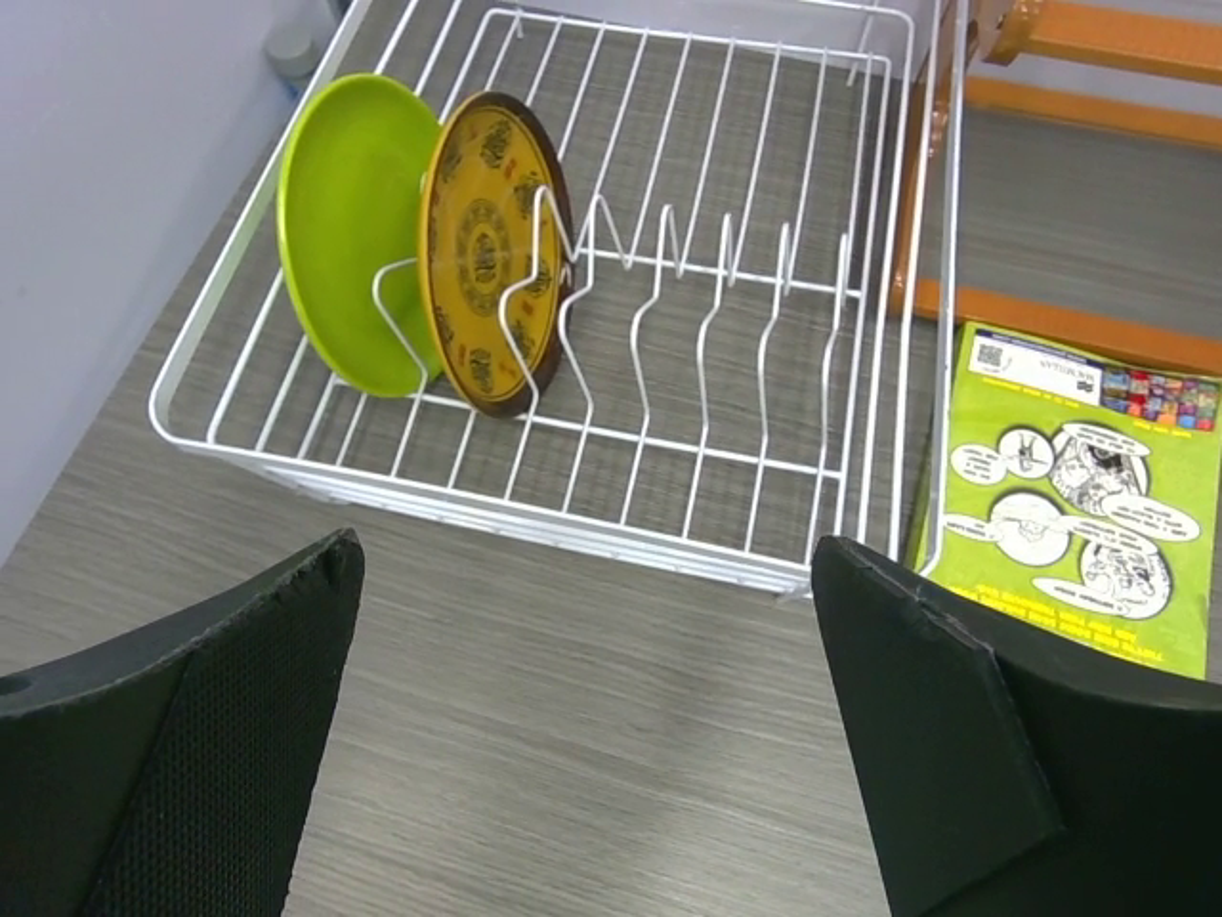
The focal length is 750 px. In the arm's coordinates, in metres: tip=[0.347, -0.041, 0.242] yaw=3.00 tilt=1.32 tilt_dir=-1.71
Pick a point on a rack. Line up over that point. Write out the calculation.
Rack: pixel (728, 419)
Where the gripper would land: (607, 705)
Error right in the picture: about 0.067 m
Error up in the picture: about 0.147 m
Picture right, in the arm's axes = (cos(yaw), sin(yaw)) = (cos(3.00), sin(3.00)) = (-0.990, 0.141)
Picture up, in the arm's axes = (-sin(yaw), cos(yaw)) = (-0.141, -0.990)
Move = error right * picture right + error up * picture up = 0.067 * (-0.990, 0.141) + 0.147 * (-0.141, -0.990) = (-0.087, -0.136) m
Goal = tip + move = (0.347, -0.041) + (-0.087, -0.136) = (0.260, -0.177) m
Length of the move = sqrt((-0.087)^2 + (-0.136)^2) = 0.161 m
Lined up already (within 0.02 m)? 0.161 >= 0.02, so no
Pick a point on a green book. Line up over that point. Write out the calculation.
Green book: pixel (1079, 514)
Where the gripper would land: (607, 705)
Error right in the picture: about 0.229 m
Error up in the picture: about 0.081 m
Picture right, in the arm's axes = (cos(yaw), sin(yaw)) = (cos(3.00), sin(3.00)) = (-0.990, 0.141)
Picture up, in the arm's axes = (-sin(yaw), cos(yaw)) = (-0.141, -0.990)
Move = error right * picture right + error up * picture up = 0.229 * (-0.990, 0.141) + 0.081 * (-0.141, -0.990) = (-0.238, -0.048) m
Goal = tip + move = (0.347, -0.041) + (-0.238, -0.048) = (0.109, -0.089) m
Length of the move = sqrt((-0.238)^2 + (-0.048)^2) = 0.243 m
Lined up already (within 0.02 m)? 0.243 >= 0.02, so no
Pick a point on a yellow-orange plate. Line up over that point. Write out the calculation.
Yellow-orange plate: pixel (493, 157)
Where the gripper would land: (607, 705)
Error right in the picture: about -0.052 m
Error up in the picture: about 0.234 m
Picture right, in the arm's axes = (cos(yaw), sin(yaw)) = (cos(3.00), sin(3.00)) = (-0.990, 0.141)
Picture up, in the arm's axes = (-sin(yaw), cos(yaw)) = (-0.141, -0.990)
Move = error right * picture right + error up * picture up = -0.052 * (-0.990, 0.141) + 0.234 * (-0.141, -0.990) = (0.018, -0.239) m
Goal = tip + move = (0.347, -0.041) + (0.018, -0.239) = (0.365, -0.280) m
Length of the move = sqrt(0.018^2 + (-0.239)^2) = 0.240 m
Lined up already (within 0.02 m)? 0.240 >= 0.02, so no
